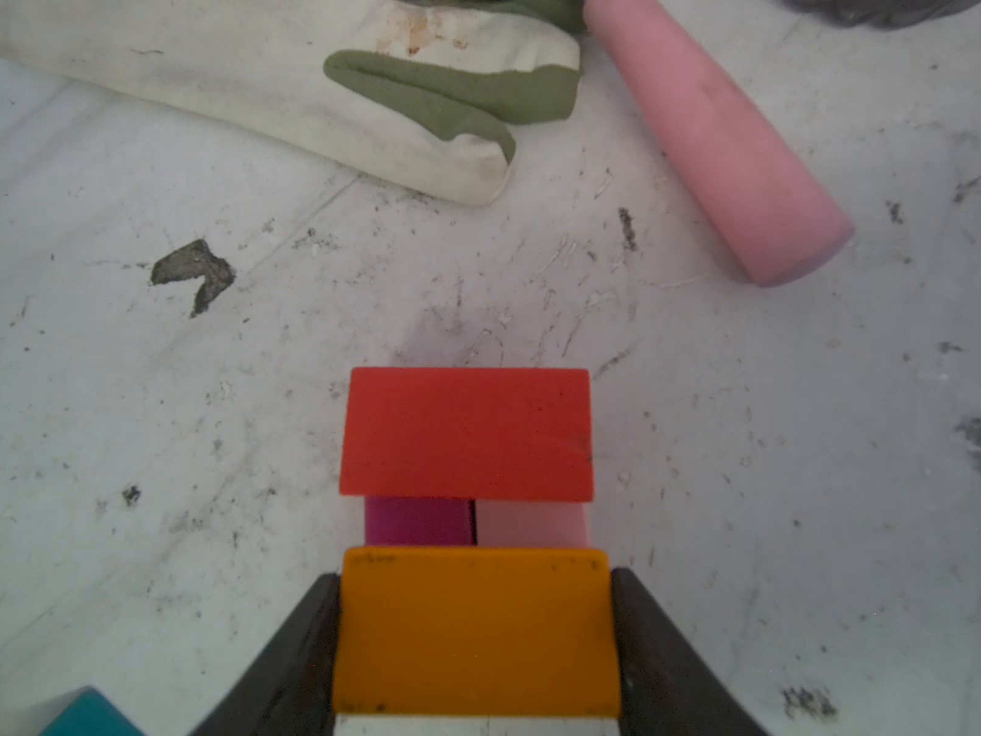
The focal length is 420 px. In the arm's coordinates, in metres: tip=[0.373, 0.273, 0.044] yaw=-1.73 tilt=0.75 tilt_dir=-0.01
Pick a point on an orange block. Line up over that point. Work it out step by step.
Orange block: pixel (476, 636)
Going straight down, the gripper lands at: (467, 592)
Offset right in the picture ≈ 0.003 m
Offset up in the picture ≈ -0.006 m
Picture right, in the arm's axes = (cos(yaw), sin(yaw)) = (cos(-1.73), sin(-1.73)) = (-0.159, -0.987)
Picture up, in the arm's axes = (-sin(yaw), cos(yaw)) = (0.987, -0.159)
Move = offset right * picture right + offset up * picture up = 0.003 * (-0.159, -0.987) + (-0.006) * (0.987, -0.159) = (-0.006, -0.002) m
Goal = tip + move = (0.373, 0.273) + (-0.006, -0.002) = (0.367, 0.271) m
Length of the move = sqrt((-0.006)^2 + (-0.002)^2) = 0.006 m
Lined up already (within 0.02 m)? 0.006 < 0.02, so yes
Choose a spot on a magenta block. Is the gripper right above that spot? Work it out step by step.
Magenta block: pixel (419, 522)
Going straight down, the gripper lands at: (467, 592)
Offset right in the picture ≈ -0.013 m
Offset up in the picture ≈ 0.013 m
Picture right, in the arm's axes = (cos(yaw), sin(yaw)) = (cos(-1.73), sin(-1.73)) = (-0.159, -0.987)
Picture up, in the arm's axes = (-sin(yaw), cos(yaw)) = (0.987, -0.159)
Move = offset right * picture right + offset up * picture up = -0.013 * (-0.159, -0.987) + 0.013 * (0.987, -0.159) = (0.015, 0.011) m
Goal = tip + move = (0.373, 0.273) + (0.015, 0.011) = (0.388, 0.284) m
Length of the move = sqrt(0.015^2 + 0.011^2) = 0.019 m
Lined up (within 0.02 m)? 0.019 < 0.02, so yes
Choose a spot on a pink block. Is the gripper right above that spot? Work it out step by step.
Pink block: pixel (530, 523)
Going straight down, the gripper lands at: (467, 592)
Offset right in the picture ≈ 0.015 m
Offset up in the picture ≈ 0.013 m
Picture right, in the arm's axes = (cos(yaw), sin(yaw)) = (cos(-1.73), sin(-1.73)) = (-0.159, -0.987)
Picture up, in the arm's axes = (-sin(yaw), cos(yaw)) = (0.987, -0.159)
Move = offset right * picture right + offset up * picture up = 0.015 * (-0.159, -0.987) + 0.013 * (0.987, -0.159) = (0.010, -0.017) m
Goal = tip + move = (0.373, 0.273) + (0.010, -0.017) = (0.383, 0.256) m
Length of the move = sqrt(0.010^2 + (-0.017)^2) = 0.01972 m
Lined up (within 0.02 m)? 0.01972 < 0.02, so yes
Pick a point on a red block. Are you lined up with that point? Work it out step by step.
Red block: pixel (467, 433)
Going straight down, the gripper lands at: (467, 592)
Offset right in the picture ≈ 0.001 m
Offset up in the picture ≈ 0.034 m
Picture right, in the arm's axes = (cos(yaw), sin(yaw)) = (cos(-1.73), sin(-1.73)) = (-0.159, -0.987)
Picture up, in the arm's axes = (-sin(yaw), cos(yaw)) = (0.987, -0.159)
Move = offset right * picture right + offset up * picture up = 0.001 * (-0.159, -0.987) + 0.034 * (0.987, -0.159) = (0.033, -0.006) m
Goal = tip + move = (0.373, 0.273) + (0.033, -0.006) = (0.406, 0.267) m
Length of the move = sqrt(0.033^2 + (-0.006)^2) = 0.034 m
Lined up (within 0.02 m)? 0.034 >= 0.02, so no
